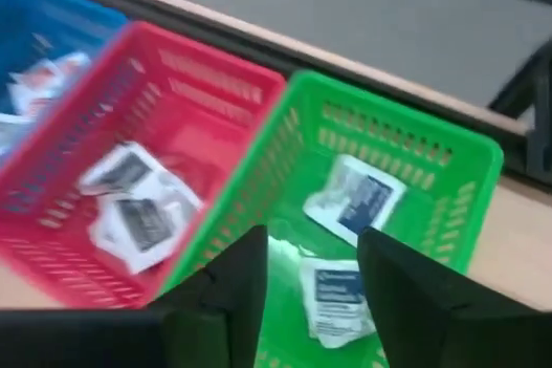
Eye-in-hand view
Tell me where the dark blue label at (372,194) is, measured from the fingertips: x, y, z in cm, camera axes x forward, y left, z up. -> 10.4, -4.6, 1.0
